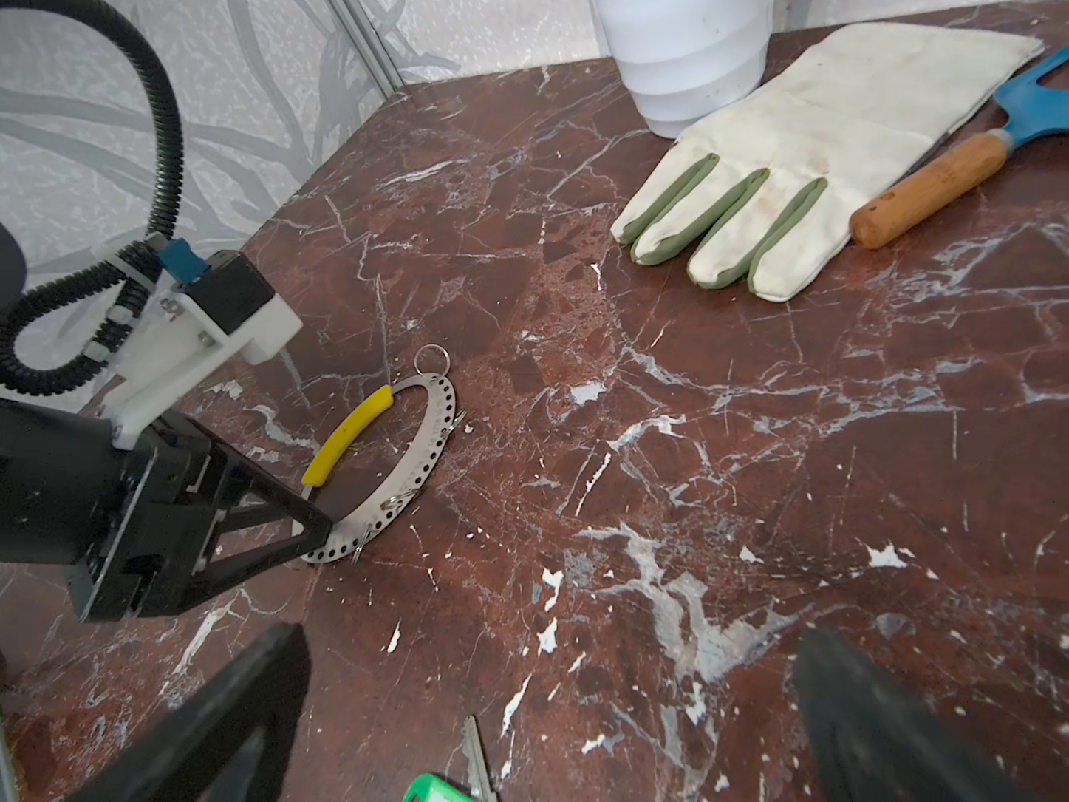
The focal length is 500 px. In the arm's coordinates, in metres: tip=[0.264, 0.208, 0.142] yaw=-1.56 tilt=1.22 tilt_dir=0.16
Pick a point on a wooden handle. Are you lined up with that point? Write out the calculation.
Wooden handle: pixel (973, 160)
Where the gripper would land if lowered vertically: (672, 738)
Gap right in the image ≈ 0.201 m
Gap up in the image ≈ 0.219 m
Image right, in the arm's axes = (cos(yaw), sin(yaw)) = (cos(-1.56), sin(-1.56)) = (0.011, -1.000)
Image up, in the arm's axes = (-sin(yaw), cos(yaw)) = (1.000, 0.011)
Move = gap right · image right + gap up · image up = 0.201 · (0.011, -1.000) + 0.219 · (1.000, 0.011) = (0.221, -0.199) m
Target = tip + move = (0.264, 0.208) + (0.221, -0.199) = (0.485, 0.009) m
Length of the move = √(0.221² + (-0.199)²) = 0.297 m
Lined up (within 0.02 m)? 0.297 ≥ 0.02, so no
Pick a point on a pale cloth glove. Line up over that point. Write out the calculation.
Pale cloth glove: pixel (766, 175)
Where the gripper would land if lowered vertically: (672, 738)
Gap right in the image ≈ 0.112 m
Gap up in the image ≈ 0.263 m
Image right, in the arm's axes = (cos(yaw), sin(yaw)) = (cos(-1.56), sin(-1.56)) = (0.011, -1.000)
Image up, in the arm's axes = (-sin(yaw), cos(yaw)) = (1.000, 0.011)
Move = gap right · image right + gap up · image up = 0.112 · (0.011, -1.000) + 0.263 · (1.000, 0.011) = (0.264, -0.109) m
Target = tip + move = (0.264, 0.208) + (0.264, -0.109) = (0.528, 0.099) m
Length of the move = √(0.264² + (-0.109)²) = 0.286 m
Lined up before moving (within 0.02 m)? 0.286 ≥ 0.02, so no
